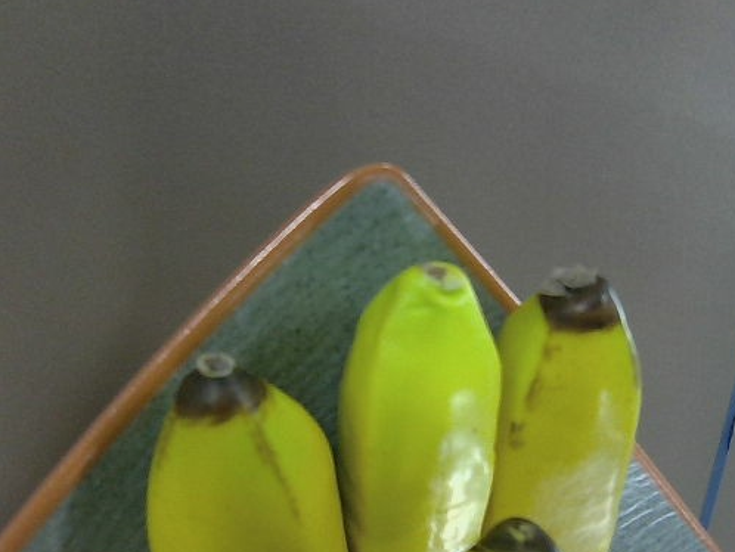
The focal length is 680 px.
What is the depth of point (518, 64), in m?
0.224
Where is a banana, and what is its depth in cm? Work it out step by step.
Pixel: (244, 506)
Edges: (151, 548), (342, 517)
Size in the image = √((342 − 151)² + (548 − 517)²) = 193 px
Physical size ≈ 3.6 cm
Distance = focal length × physical size ÷ size in the image = 680 × 3.6 ÷ 193 = 12.7 cm
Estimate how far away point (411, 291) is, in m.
0.130
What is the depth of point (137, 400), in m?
0.145
